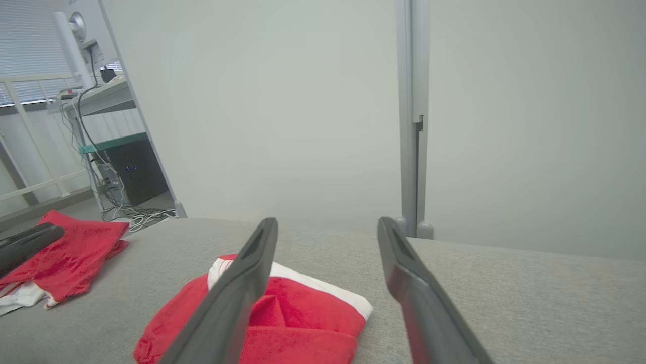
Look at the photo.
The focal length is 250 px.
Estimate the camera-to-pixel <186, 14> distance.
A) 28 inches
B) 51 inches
A)
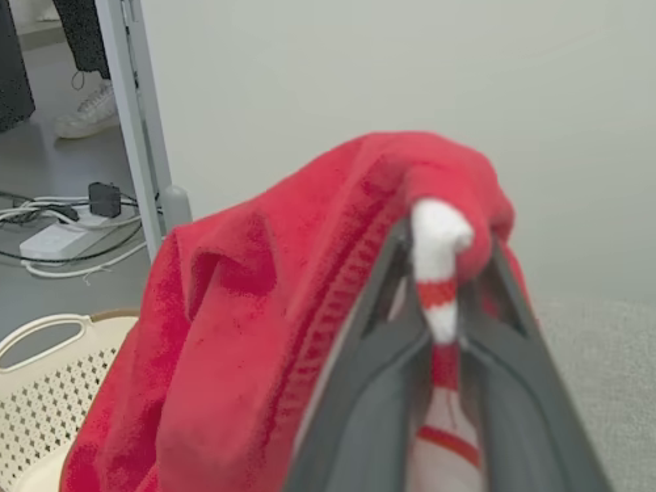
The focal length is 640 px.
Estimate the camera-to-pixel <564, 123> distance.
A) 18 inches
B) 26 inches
B)
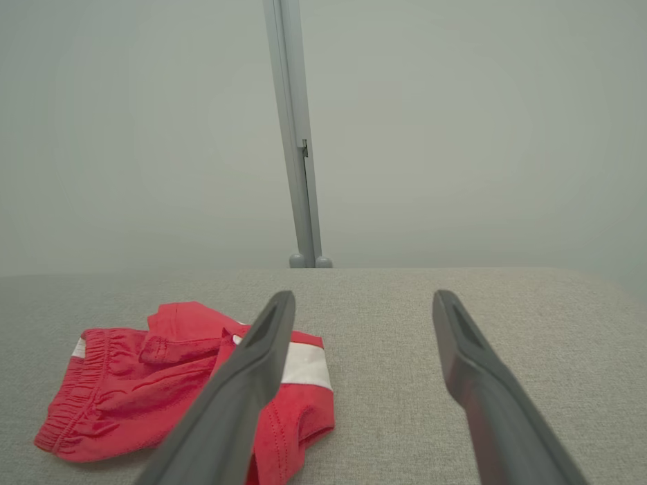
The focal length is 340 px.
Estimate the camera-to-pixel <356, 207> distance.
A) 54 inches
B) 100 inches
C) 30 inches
C)
